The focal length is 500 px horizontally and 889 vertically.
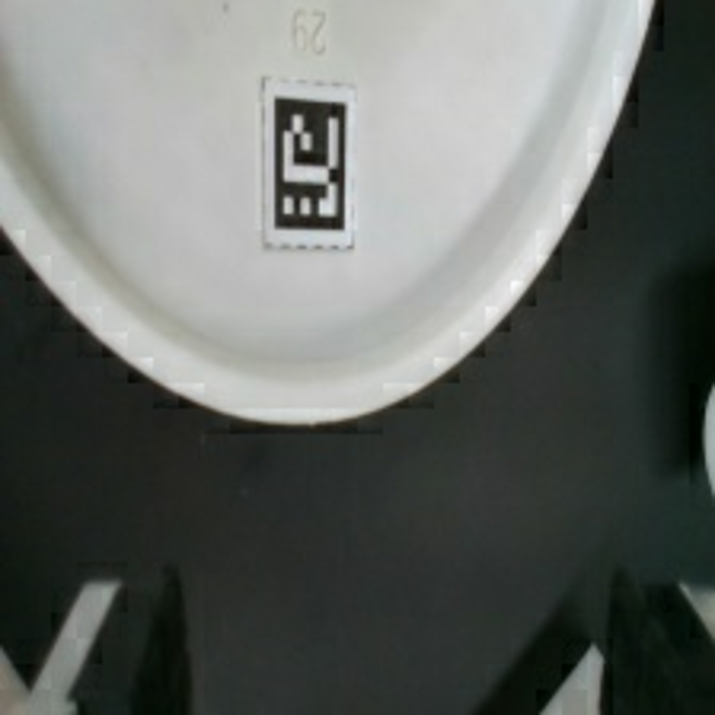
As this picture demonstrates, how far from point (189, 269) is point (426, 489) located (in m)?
0.08

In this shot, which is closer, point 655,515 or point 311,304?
point 311,304

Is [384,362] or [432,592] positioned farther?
[432,592]

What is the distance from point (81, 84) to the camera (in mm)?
124

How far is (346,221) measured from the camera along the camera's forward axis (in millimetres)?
145

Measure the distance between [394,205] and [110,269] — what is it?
0.08m

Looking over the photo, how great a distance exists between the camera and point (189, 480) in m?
0.15

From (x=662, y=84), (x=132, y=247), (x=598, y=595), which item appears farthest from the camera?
(x=598, y=595)

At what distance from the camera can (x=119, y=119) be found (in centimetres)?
12.9

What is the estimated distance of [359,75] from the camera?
140 mm

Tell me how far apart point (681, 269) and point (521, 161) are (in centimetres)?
7.2

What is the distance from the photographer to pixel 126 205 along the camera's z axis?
132 mm

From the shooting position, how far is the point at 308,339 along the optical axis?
0.15 metres

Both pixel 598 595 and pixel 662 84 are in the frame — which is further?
pixel 598 595

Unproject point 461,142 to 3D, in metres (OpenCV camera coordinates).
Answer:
(0.029, -0.035, 0.149)

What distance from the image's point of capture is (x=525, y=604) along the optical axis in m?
0.18

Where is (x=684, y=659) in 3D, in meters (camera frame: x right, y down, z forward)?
(0.045, 0.024, 0.071)

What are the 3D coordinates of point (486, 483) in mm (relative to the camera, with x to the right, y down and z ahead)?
(43, 26, 173)

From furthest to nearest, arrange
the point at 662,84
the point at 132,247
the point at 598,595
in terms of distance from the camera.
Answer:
the point at 598,595 → the point at 662,84 → the point at 132,247

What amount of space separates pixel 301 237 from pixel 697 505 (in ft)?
0.54

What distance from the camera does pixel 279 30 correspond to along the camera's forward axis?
0.440 feet

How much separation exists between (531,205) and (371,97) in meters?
0.05
